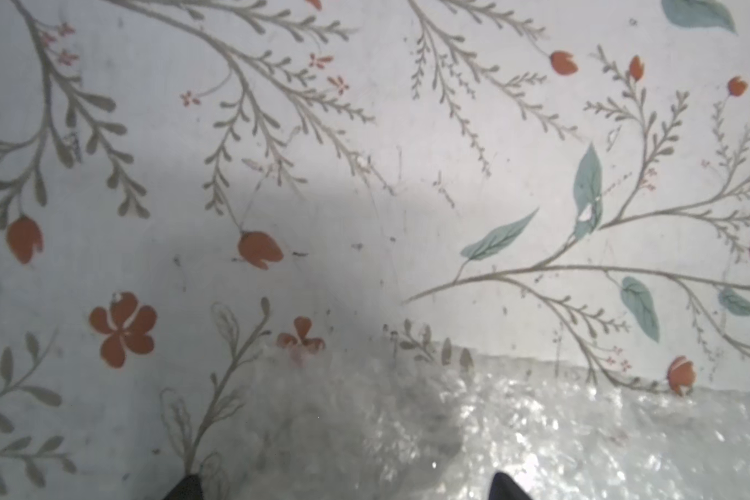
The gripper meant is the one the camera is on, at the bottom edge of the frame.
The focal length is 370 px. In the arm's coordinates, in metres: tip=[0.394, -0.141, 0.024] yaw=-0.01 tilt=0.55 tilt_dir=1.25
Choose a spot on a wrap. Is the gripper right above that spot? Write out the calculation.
Wrap: at (644, 496)
Going straight down, the gripper lands at: (337, 474)
Gap right in the picture: about 0.103 m
Gap up in the picture: about -0.014 m
Picture right, in the arm's axes = (cos(yaw), sin(yaw)) = (cos(-0.01), sin(-0.01)) = (1.000, -0.010)
Picture up, in the arm's axes = (-sin(yaw), cos(yaw)) = (0.010, 1.000)
Move = gap right * picture right + gap up * picture up = 0.103 * (1.000, -0.010) + (-0.014) * (0.010, 1.000) = (0.103, -0.015) m
Target = tip + move = (0.394, -0.141) + (0.103, -0.015) = (0.497, -0.156) m
Length of the move = sqrt(0.103^2 + (-0.015)^2) = 0.104 m
Lined up (within 0.02 m)? 0.104 >= 0.02, so no
